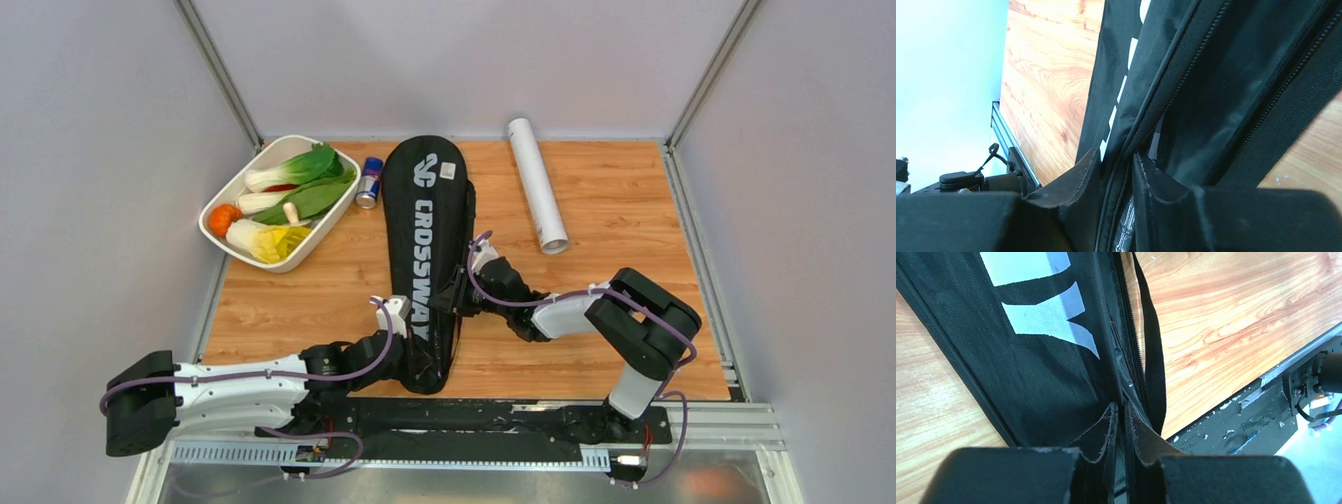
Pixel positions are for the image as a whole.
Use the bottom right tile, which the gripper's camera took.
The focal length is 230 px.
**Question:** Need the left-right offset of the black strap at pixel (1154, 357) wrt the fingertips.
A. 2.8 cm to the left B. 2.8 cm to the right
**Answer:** B

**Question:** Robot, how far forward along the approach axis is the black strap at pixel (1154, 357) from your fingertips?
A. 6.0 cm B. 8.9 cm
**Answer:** A

